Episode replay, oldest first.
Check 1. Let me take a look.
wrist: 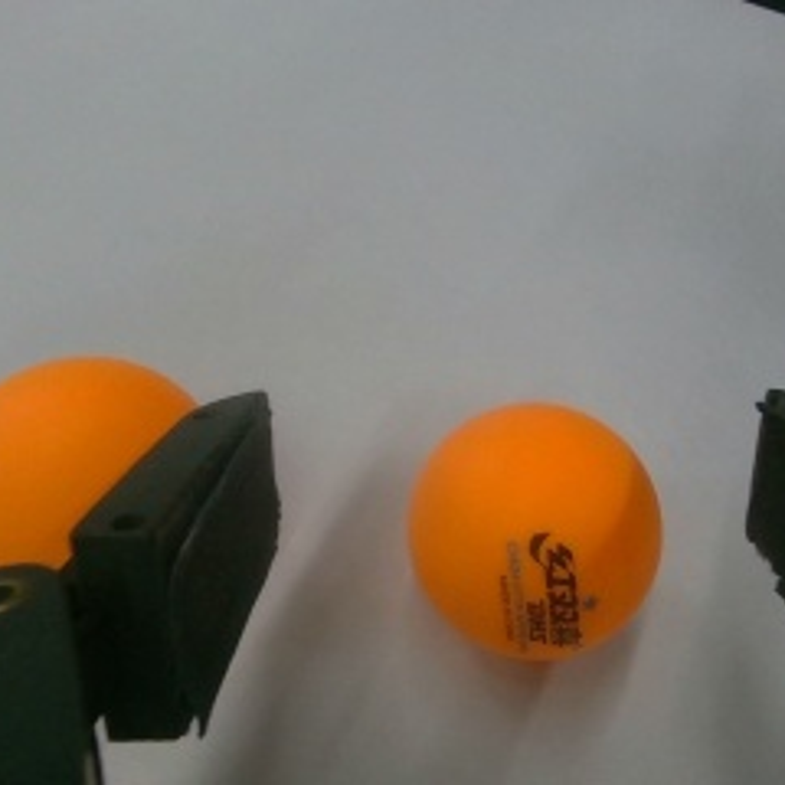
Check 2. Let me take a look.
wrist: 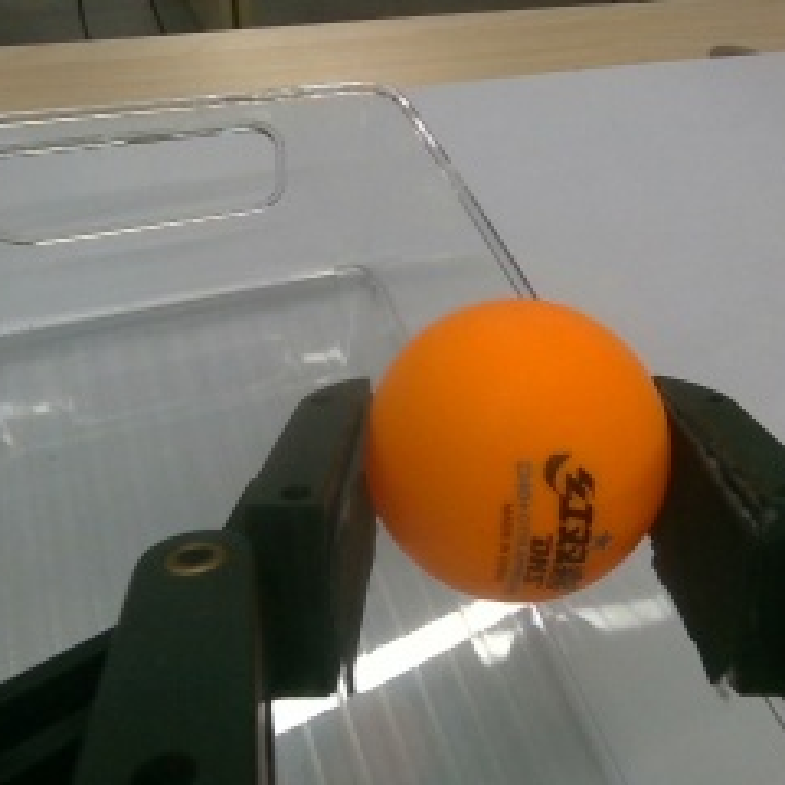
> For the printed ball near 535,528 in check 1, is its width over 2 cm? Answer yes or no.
yes
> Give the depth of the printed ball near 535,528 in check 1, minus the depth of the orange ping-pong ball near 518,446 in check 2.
2.6 cm
